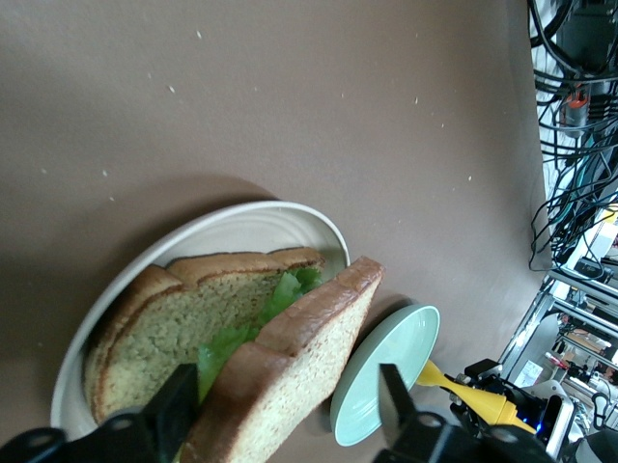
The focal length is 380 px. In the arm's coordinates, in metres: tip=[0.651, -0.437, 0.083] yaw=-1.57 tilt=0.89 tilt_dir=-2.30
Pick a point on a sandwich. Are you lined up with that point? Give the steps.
Sandwich: pixel (254, 371)
Going straight down, the gripper lands at: (288, 377)
Error right in the image ≈ -0.017 m
Error up in the image ≈ 0.022 m
Image right, in the arm's axes = (cos(yaw), sin(yaw)) = (cos(-1.57), sin(-1.57)) = (0.001, -1.000)
Image up, in the arm's axes = (-sin(yaw), cos(yaw)) = (1.000, 0.001)
Move = error right × image right + error up × image up = -0.017 × (0.001, -1.000) + 0.022 × (1.000, 0.001) = (0.022, 0.017) m
Goal = tip + move = (0.651, -0.437) + (0.022, 0.017) = (0.673, -0.420) m
Distance to move = √(0.022² + 0.017²) = 0.028 m
Lined up (within 0.02 m)? 0.028 ≥ 0.02, so no
